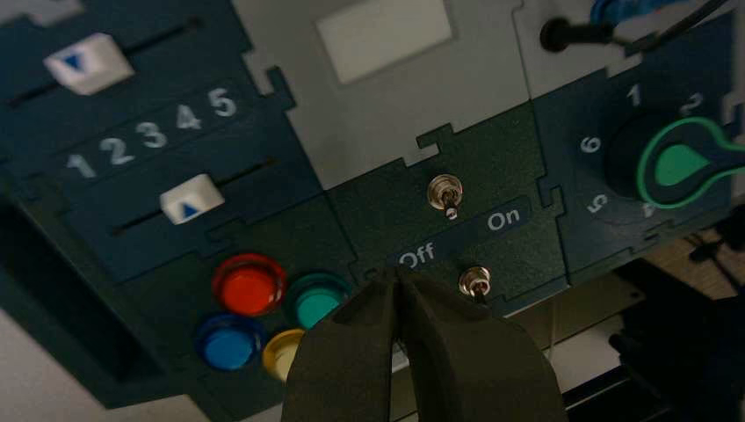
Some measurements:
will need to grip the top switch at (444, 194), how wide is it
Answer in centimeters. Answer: About 1.5 centimeters.
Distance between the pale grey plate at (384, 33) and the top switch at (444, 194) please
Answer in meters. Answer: My estimate is 0.071 meters.
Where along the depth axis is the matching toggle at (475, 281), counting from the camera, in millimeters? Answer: Maybe 190 millimeters.
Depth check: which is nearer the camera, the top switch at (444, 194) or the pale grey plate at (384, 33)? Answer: Looks like the pale grey plate.
